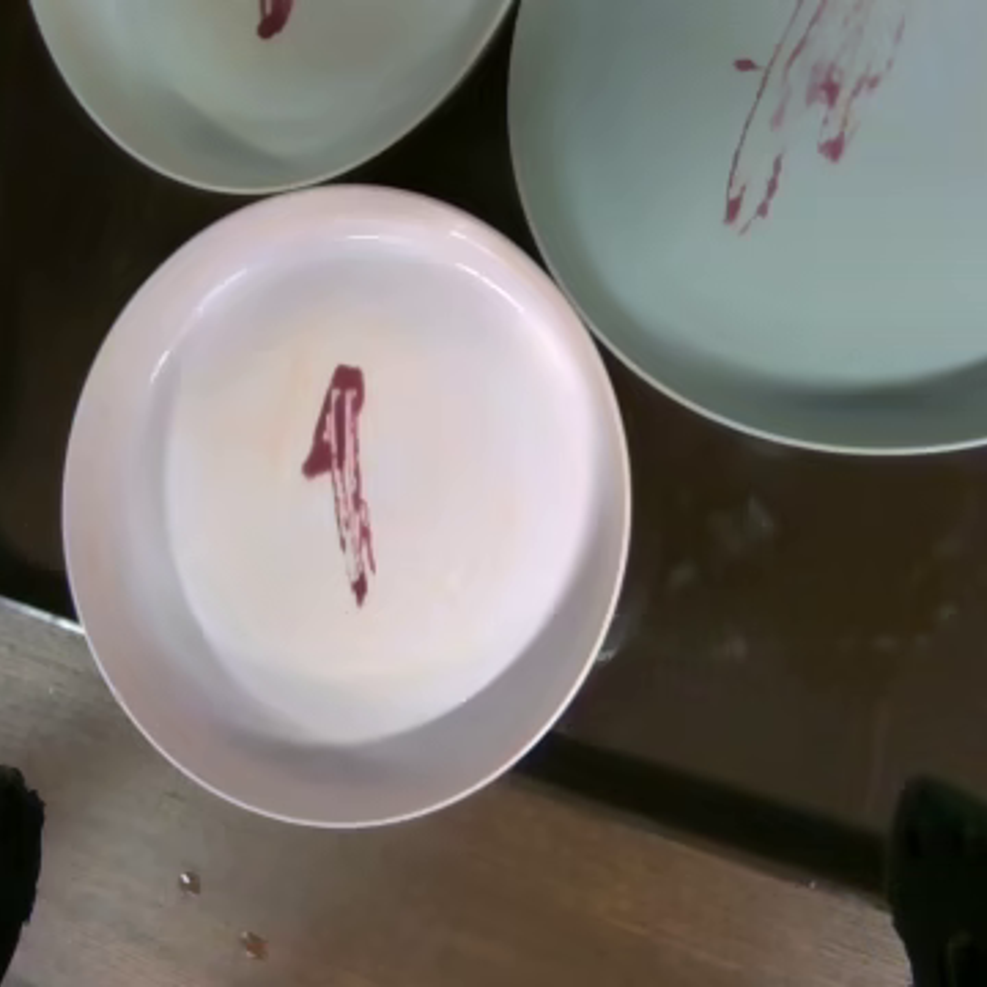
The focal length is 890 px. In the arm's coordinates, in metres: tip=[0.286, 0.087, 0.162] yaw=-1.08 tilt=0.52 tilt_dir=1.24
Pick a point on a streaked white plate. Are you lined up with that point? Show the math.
Streaked white plate: pixel (908, 215)
Spot straight below the gripper: (678, 584)
Error right in the image ≈ 0.055 m
Error up in the image ≈ 0.099 m
Image right, in the arm's axes = (cos(yaw), sin(yaw)) = (cos(-1.08), sin(-1.08)) = (0.471, -0.882)
Image up, in the arm's axes = (-sin(yaw), cos(yaw)) = (0.882, 0.471)
Move = error right * image right + error up * image up = 0.055 * (0.471, -0.882) + 0.099 * (0.882, 0.471) = (0.113, -0.002) m
Target = tip + move = (0.286, 0.087) + (0.113, -0.002) = (0.399, 0.085) m
Distance to move = sqrt(0.113^2 + (-0.002)^2) = 0.113 m
Lined up (within 0.02 m)? 0.113 >= 0.02, so no
